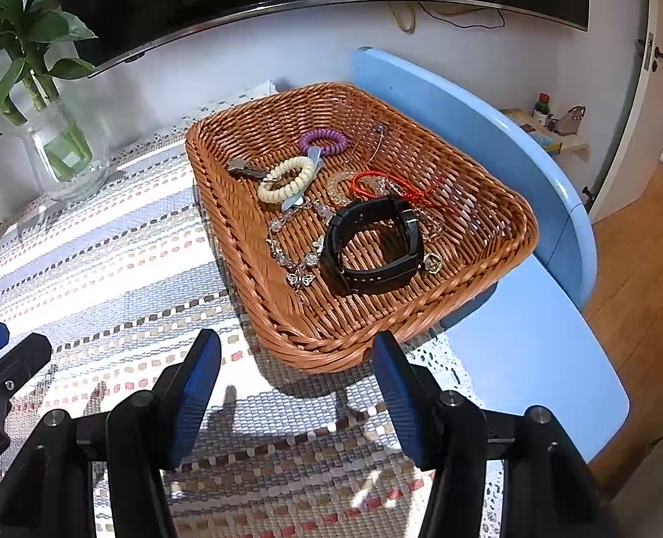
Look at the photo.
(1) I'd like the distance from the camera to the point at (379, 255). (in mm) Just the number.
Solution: 231
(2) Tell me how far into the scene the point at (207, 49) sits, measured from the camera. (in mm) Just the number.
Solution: 362
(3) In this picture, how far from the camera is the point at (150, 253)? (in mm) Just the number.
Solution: 276
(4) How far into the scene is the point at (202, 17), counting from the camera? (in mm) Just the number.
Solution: 252
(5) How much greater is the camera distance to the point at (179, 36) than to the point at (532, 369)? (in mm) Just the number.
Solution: 75
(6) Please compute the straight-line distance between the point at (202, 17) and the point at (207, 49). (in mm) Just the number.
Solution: 124
